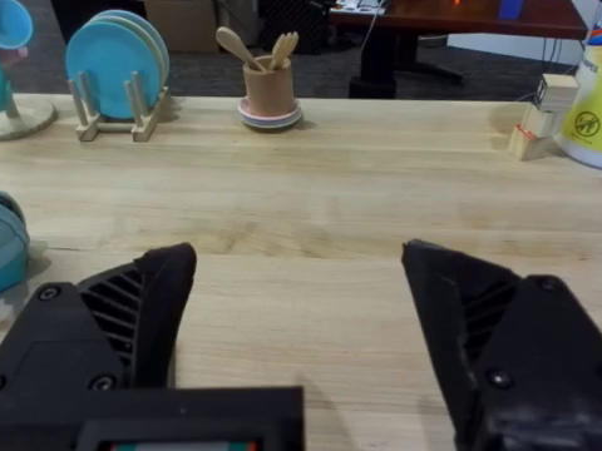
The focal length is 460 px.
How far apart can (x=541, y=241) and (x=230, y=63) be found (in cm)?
287.9

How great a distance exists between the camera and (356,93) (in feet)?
7.02

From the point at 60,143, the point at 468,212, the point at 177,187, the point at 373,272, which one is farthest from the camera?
the point at 60,143

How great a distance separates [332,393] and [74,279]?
23.5 centimetres

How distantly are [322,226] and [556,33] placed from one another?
3.550ft

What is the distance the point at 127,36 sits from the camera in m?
0.53

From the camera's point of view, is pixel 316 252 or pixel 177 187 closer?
pixel 316 252

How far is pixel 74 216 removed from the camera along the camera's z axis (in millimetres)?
450

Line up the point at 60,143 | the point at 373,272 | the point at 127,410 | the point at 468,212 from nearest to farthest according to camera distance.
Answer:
the point at 127,410 → the point at 373,272 → the point at 468,212 → the point at 60,143

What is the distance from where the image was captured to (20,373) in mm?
110

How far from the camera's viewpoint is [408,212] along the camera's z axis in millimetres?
448

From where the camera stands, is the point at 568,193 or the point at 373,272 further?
the point at 568,193

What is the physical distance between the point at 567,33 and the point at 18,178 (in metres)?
1.26

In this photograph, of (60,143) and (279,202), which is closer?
(279,202)

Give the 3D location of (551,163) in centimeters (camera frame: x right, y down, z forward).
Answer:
(27.7, -6.9, 51.0)

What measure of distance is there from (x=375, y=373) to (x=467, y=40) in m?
3.00

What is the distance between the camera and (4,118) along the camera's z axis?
1.899 feet

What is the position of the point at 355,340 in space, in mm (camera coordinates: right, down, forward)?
(40, 84, 338)

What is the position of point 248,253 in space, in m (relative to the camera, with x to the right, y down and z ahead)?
(-0.046, 0.025, 0.408)

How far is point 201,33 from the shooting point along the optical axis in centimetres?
305.9

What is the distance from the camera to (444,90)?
7.931 ft

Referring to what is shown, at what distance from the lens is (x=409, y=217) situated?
44.3 cm

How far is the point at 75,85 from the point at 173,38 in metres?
2.84
